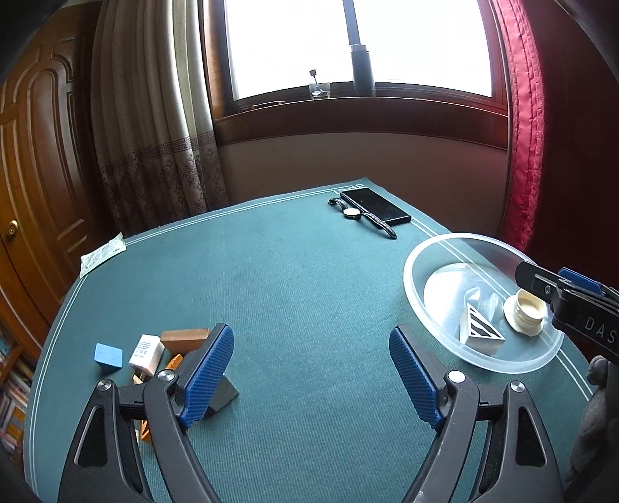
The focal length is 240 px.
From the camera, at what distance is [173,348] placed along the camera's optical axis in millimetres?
211

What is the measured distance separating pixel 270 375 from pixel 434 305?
194 mm

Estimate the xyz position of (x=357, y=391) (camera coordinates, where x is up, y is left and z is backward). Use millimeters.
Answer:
(-111, -41, -181)

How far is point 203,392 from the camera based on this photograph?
0.072 meters

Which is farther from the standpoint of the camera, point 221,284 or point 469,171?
point 469,171

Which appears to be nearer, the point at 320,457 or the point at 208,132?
the point at 320,457

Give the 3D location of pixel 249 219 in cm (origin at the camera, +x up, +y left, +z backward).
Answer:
(8.8, 12.2, -46.7)

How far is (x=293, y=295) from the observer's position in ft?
0.932

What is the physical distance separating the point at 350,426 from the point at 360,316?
12.1 centimetres

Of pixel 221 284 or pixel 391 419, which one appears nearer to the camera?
pixel 391 419

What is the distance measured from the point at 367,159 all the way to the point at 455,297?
1.849ft

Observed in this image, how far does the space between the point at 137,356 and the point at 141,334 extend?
0.208ft

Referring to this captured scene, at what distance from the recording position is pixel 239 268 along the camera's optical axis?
33.7 centimetres

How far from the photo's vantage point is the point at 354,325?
9.47 inches

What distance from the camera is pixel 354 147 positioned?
671 mm

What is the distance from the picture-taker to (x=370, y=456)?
5.21 inches

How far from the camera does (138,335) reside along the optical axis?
0.241m

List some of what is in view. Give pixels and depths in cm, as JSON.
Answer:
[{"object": "table", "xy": [289, 278], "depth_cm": 31.2}]
